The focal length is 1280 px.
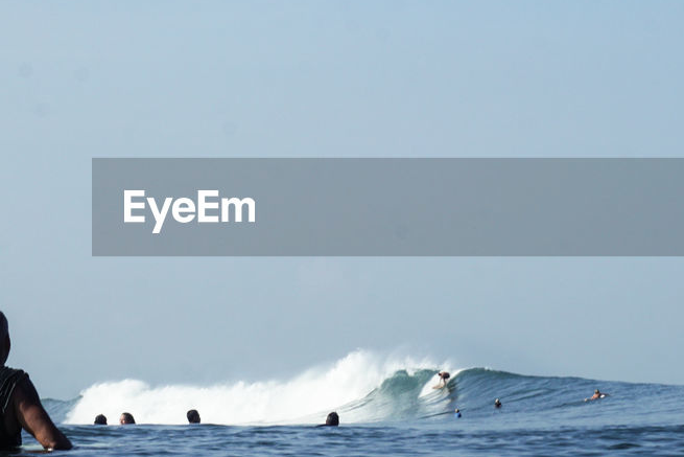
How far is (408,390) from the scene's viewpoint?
45.8m

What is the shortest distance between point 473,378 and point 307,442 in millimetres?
30637

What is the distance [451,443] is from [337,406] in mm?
31767

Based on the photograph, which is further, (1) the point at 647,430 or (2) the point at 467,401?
(2) the point at 467,401

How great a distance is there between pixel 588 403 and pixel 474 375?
7.43m

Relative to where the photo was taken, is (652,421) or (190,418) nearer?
(190,418)

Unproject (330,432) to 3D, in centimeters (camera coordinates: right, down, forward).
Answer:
(-16, 285, 1801)

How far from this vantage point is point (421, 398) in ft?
145

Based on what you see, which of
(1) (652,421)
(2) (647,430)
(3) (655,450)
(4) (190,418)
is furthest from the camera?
(1) (652,421)

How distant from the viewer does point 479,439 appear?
51.9 feet

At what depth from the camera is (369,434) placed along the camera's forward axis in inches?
689

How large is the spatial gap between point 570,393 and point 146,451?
29.5 meters

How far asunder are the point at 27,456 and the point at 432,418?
28492mm

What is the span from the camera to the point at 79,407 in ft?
176

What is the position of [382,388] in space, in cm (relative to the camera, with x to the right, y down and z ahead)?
(146, 578, 4660)

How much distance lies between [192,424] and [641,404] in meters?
19.5

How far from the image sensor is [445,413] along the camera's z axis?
131 ft

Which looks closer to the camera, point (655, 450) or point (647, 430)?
point (655, 450)

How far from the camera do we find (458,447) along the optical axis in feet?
47.1

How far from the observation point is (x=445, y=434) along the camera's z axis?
17.3 metres

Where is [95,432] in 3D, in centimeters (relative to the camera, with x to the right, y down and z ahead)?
(-320, 265, 1659)

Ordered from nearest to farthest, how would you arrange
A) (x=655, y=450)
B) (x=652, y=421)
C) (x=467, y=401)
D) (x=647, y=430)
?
(x=655, y=450)
(x=647, y=430)
(x=652, y=421)
(x=467, y=401)

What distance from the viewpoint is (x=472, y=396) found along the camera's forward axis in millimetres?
42390
